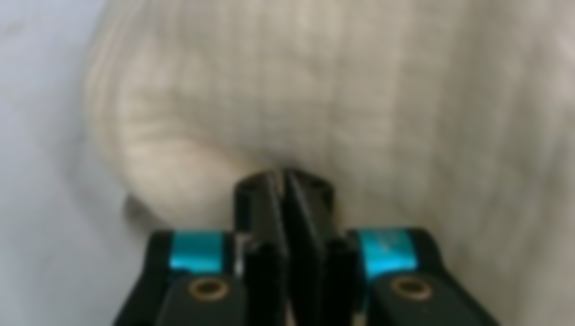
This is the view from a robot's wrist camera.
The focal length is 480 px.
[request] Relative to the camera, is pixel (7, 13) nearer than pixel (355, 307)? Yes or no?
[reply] no
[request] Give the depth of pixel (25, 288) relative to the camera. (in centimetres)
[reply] 12.6 centimeters
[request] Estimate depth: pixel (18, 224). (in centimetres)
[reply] 13.6 centimeters
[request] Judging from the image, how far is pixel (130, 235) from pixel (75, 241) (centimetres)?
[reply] 1.6 centimeters
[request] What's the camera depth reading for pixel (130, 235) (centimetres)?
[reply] 13.9 centimeters
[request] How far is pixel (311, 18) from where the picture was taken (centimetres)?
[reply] 8.8 centimeters
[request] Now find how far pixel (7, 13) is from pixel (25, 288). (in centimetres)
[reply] 11.7 centimeters
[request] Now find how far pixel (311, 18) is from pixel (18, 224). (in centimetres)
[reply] 10.8 centimeters
